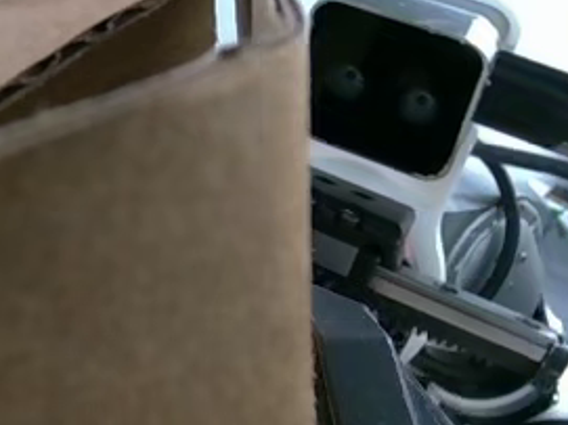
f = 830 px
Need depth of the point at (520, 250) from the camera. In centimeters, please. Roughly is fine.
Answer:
30 centimeters.
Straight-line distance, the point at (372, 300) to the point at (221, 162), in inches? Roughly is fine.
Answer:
5 inches.
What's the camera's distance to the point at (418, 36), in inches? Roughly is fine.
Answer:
7 inches.
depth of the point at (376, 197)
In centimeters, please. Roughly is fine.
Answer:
19 centimeters.
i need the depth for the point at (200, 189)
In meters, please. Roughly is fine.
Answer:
0.06 meters.
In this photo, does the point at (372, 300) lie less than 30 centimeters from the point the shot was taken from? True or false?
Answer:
True.
